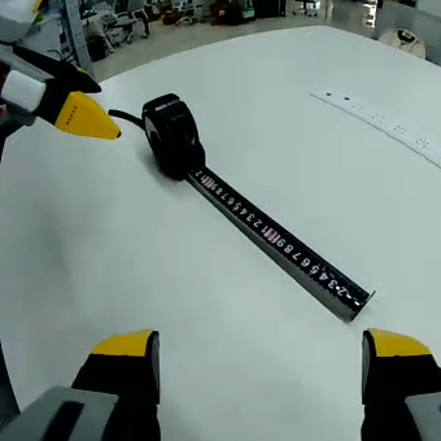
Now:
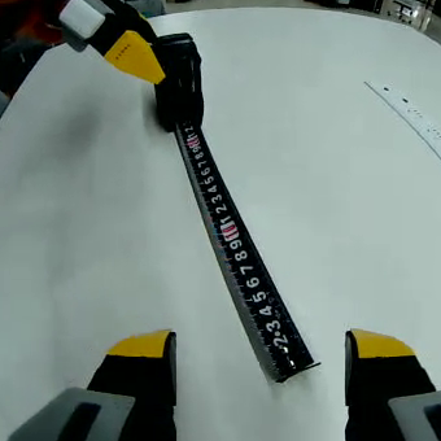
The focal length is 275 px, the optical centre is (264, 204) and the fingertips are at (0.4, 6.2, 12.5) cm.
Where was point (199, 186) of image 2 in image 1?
[232, 213]
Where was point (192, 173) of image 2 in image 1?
[221, 205]
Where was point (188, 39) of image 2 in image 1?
[176, 99]
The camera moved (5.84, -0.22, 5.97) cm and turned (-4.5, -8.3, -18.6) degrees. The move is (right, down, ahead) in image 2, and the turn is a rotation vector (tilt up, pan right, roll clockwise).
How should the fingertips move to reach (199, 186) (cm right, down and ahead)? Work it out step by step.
Match in image 1: (232, 213)
Lens distortion: small
Corrected for the turn = (232, 213) rotated by (4.5, 8.3, 18.6) degrees = (274, 188)
Parallax in x = 274 − 199 = 75 px
Pixels from centre = 274 − 264 = 10 px
Depth = (focal length × move right − pixels from centre × move ahead) ÷ parallax = (275 × 5.84 − 10 × 5.97) ÷ 75 = (1606 − 59.7) ÷ 75 = 1546.3 ÷ 75 = 20.6 cm
Right of the camera ≈ -5.1 cm
Down from the camera ≈ -1.4 cm
From the fingertips = (right, down, depth) − fingertips = (-5.1, -1.4, 20.6) − (0.4, 6.2, 12.5) = (-5.5, -7.6, 8.1) cm
Between the fingers? no
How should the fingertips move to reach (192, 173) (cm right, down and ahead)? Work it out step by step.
Match in image 1: (221, 205)
Lens distortion: small
Corrected for the turn = (221, 205) rotated by (4.5, 8.3, 18.6) degrees = (266, 177)
Parallax in x = 266 − 192 = 74 px
Pixels from centre = 266 − 264 = 2 px
Depth = (focal length × move right − pixels from centre × move ahead) ÷ parallax = (275 × 5.84 − 2 × 5.97) ÷ 74 = (1606 − 11.94) ÷ 74 = 1594.06 ÷ 74 = 21.5 cm
Right of the camera ≈ -5.8 cm
Down from the camera ≈ -2.5 cm
From the fingertips = (right, down, depth) − fingertips = (-5.8, -2.5, 21.5) − (0.4, 6.2, 12.5) = (-6.2, -8.7, 9.0) cm
Between the fingers? no
